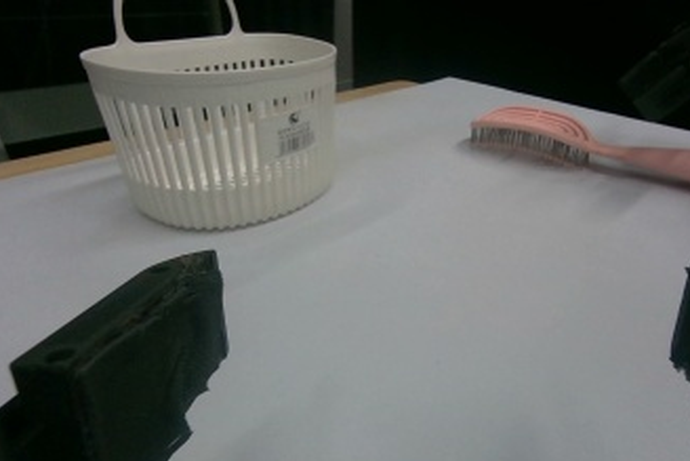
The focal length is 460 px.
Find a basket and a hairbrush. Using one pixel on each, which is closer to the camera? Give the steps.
Basket: pixel (213, 127), depth ≈ 26.0 cm
Hairbrush: pixel (548, 133), depth ≈ 42.4 cm
Comparison: 26.0 < 42.4
Closer: basket
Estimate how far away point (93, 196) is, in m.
0.335
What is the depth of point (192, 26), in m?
1.808
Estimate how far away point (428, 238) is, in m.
0.310
